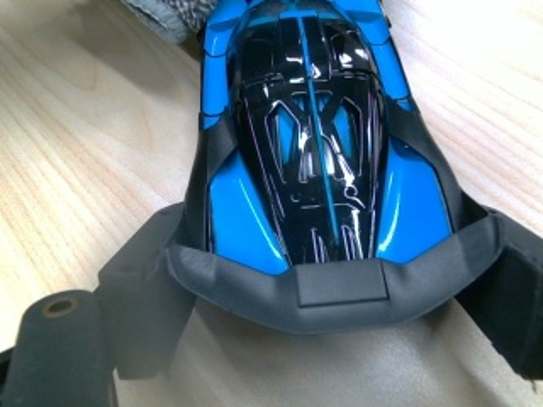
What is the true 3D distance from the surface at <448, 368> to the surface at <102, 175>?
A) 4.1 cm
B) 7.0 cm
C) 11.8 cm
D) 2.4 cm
C) 11.8 cm
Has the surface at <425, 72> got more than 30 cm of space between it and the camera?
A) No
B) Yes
A) No
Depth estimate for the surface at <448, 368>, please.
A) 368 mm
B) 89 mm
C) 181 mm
B) 89 mm
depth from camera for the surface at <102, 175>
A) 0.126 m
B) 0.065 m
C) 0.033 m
A) 0.126 m
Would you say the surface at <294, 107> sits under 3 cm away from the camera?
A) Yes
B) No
B) No
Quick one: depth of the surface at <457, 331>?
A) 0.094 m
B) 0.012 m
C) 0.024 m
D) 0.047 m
A) 0.094 m
